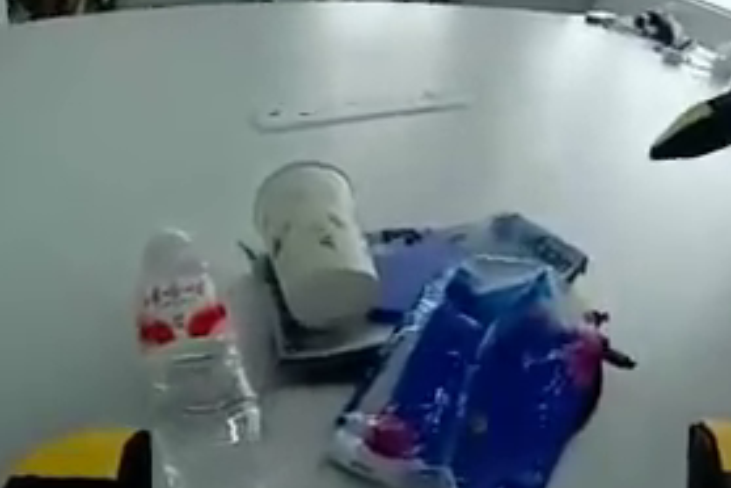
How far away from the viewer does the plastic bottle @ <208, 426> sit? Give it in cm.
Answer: 21.0 centimetres or so.
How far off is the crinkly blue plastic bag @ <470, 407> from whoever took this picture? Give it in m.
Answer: Approximately 0.253 metres.
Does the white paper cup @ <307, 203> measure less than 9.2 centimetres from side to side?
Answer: yes
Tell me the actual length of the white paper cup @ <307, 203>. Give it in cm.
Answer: 10.1 centimetres end to end.
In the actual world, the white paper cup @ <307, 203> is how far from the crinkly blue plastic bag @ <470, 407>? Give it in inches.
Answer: About 5.7 inches.
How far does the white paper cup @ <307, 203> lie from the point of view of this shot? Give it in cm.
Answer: 31.1 centimetres or so.
